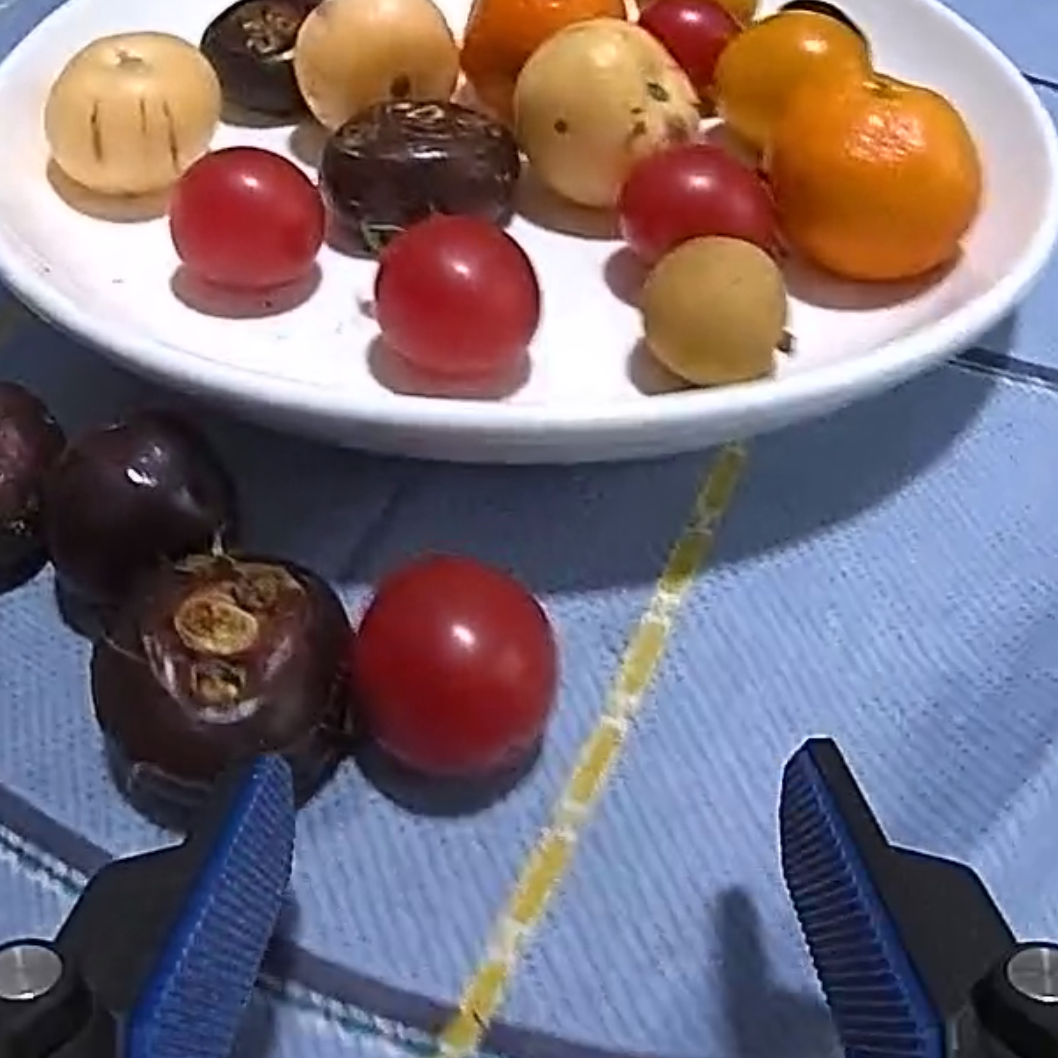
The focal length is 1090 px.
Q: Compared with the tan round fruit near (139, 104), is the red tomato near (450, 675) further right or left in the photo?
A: right
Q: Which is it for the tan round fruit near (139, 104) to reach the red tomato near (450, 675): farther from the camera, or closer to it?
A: closer
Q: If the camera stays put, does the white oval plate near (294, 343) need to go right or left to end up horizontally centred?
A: right
